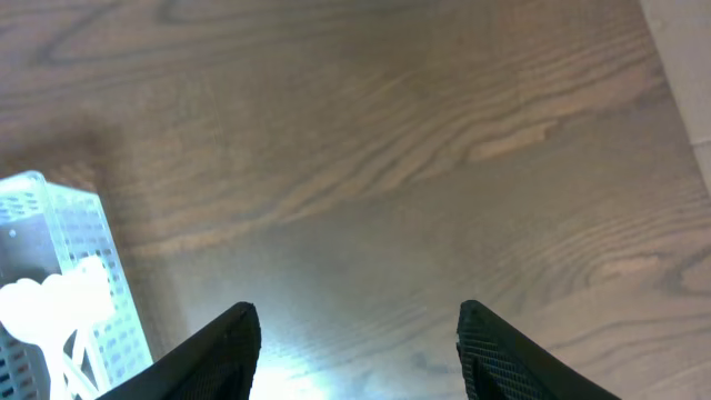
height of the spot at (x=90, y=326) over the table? Approx. 84 millimeters
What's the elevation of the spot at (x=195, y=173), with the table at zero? Approx. 0 millimeters
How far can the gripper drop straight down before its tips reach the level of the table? Approx. 301 millimeters
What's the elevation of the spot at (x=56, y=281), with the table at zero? Approx. 24 millimeters
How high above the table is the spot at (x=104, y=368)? Approx. 84 millimeters
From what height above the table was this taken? Approx. 398 millimeters
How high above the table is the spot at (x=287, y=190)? Approx. 0 millimeters
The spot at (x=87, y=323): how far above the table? Approx. 86 millimeters
